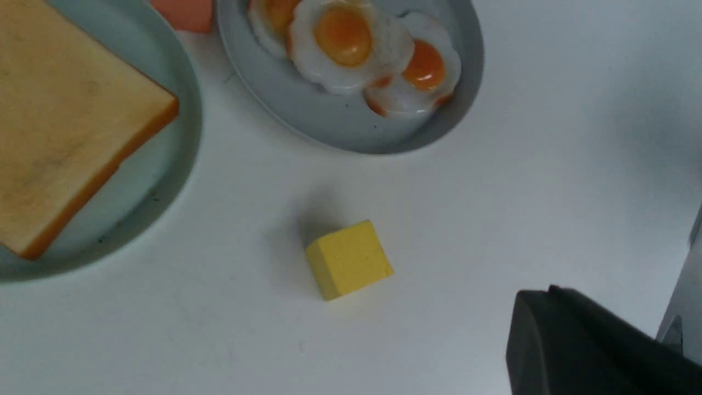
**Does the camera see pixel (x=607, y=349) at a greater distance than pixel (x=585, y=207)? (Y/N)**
N.

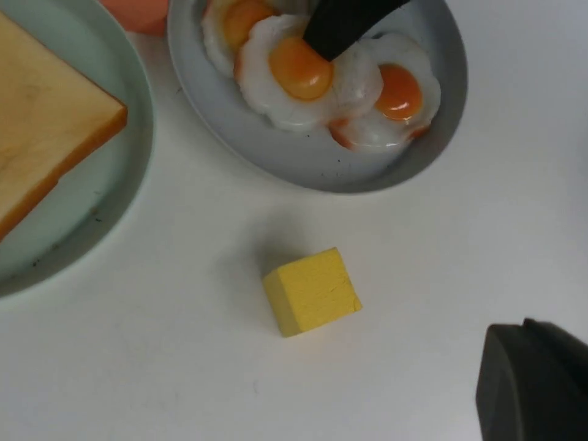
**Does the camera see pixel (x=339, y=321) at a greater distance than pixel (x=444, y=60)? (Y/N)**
N.

